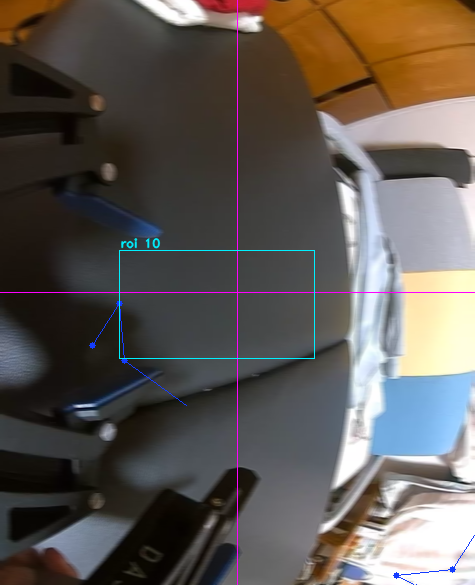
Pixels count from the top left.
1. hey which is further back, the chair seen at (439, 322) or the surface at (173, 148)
The chair seen at (439, 322)
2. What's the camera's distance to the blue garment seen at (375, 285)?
Roughly 674 millimeters
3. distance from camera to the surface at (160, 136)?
Roughly 187 millimeters
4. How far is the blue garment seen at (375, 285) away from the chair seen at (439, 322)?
Roughly 330 millimeters
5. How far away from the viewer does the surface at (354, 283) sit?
Roughly 651 millimeters
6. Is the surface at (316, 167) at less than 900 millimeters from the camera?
Yes
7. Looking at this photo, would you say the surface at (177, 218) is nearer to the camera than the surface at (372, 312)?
Yes
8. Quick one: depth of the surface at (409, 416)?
Roughly 711 millimeters
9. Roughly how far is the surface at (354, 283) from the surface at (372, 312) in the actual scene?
Roughly 112 millimeters
